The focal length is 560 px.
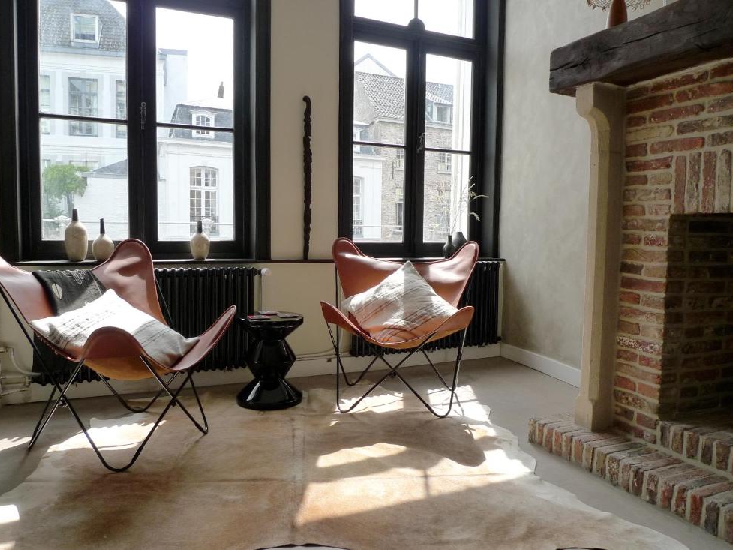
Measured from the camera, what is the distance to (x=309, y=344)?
3.85m

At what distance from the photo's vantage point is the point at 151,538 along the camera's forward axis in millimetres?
1796

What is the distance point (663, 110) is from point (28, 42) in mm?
3423

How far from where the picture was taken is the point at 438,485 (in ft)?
7.23

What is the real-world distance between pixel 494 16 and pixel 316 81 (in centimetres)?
169

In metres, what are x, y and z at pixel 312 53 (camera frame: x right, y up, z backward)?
(-0.36, 1.50, -3.76)

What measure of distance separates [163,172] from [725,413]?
11.1 ft

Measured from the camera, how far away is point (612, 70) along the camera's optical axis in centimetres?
231

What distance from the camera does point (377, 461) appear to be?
242 cm

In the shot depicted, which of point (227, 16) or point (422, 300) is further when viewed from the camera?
point (227, 16)

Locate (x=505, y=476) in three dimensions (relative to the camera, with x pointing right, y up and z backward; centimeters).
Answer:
(57, -83, -229)

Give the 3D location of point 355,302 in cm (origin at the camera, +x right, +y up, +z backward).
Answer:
(-6, -16, -330)

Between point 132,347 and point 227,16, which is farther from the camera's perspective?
point 227,16

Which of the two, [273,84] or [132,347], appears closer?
[132,347]

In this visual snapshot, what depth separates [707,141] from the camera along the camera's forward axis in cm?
218

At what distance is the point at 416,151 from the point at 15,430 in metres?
3.15

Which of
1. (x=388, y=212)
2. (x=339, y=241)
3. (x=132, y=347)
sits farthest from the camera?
(x=388, y=212)

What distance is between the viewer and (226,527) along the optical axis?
1.86 meters

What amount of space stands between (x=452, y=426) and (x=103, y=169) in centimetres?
260

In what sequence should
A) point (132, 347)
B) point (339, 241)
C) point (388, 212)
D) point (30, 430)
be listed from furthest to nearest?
point (388, 212), point (339, 241), point (30, 430), point (132, 347)

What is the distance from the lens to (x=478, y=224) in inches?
182

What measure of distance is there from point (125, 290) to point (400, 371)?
1977mm

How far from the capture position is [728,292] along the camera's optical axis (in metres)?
2.54
